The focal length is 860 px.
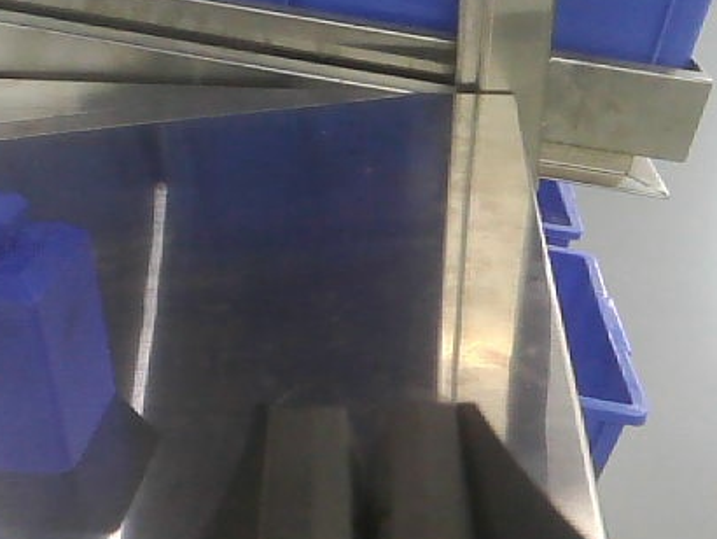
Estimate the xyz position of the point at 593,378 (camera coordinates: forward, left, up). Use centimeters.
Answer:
(110.6, -29.7, -13.8)

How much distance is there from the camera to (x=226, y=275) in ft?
1.357

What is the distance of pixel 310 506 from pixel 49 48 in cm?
63.5

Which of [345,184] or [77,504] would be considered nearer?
[77,504]

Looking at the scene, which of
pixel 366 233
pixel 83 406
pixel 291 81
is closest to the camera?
pixel 83 406

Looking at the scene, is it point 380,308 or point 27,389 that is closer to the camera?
point 27,389

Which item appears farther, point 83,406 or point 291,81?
point 291,81

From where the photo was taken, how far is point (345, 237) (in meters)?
0.448

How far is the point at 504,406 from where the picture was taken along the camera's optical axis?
33.0cm

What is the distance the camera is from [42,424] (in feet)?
0.955

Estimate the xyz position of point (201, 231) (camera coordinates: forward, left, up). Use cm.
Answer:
(45.2, 8.2, 2.0)

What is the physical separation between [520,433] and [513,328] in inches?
2.65

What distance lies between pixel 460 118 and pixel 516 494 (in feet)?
1.687

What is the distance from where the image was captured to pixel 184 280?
40.9cm

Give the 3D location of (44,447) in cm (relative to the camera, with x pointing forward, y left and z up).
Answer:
(29.5, 10.5, -5.9)

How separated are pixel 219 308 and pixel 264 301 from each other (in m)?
0.021

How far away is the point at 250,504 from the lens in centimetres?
9.2

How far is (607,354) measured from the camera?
3.623 feet

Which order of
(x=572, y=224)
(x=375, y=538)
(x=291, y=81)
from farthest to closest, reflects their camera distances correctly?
1. (x=572, y=224)
2. (x=291, y=81)
3. (x=375, y=538)

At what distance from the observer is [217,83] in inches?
26.01

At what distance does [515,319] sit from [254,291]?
0.390ft

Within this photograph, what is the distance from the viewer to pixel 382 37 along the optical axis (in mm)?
670

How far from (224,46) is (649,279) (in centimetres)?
161.5
